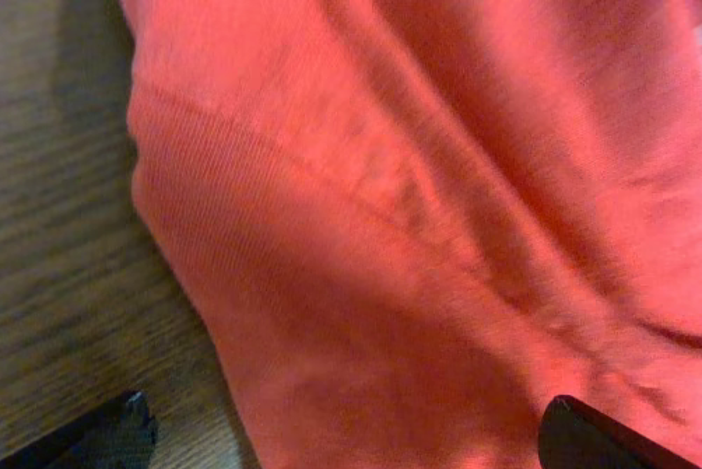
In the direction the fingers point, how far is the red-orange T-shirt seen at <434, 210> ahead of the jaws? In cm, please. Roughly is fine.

2cm

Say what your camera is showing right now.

My camera shows a close-up of coral-red fabric with a seam and some folds, lying on a dark, wood-like surface, with dark gripper tips at the bottom edge.

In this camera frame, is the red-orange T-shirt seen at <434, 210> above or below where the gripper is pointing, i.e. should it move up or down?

Up

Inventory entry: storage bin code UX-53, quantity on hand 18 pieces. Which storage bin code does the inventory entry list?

The entry lists storage bin code UX-53.

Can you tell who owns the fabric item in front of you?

No, I can't tell who owns it from the picture.

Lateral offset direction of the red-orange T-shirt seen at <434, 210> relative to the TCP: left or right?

Right

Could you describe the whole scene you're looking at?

A piece of reddish cloth with a seam and soft folds fills most of my view. It rests on a brown surface with a streaky, wood-like grain that shows on the left. The dark tips of my gripper poke in at the bottom left and bottom right.

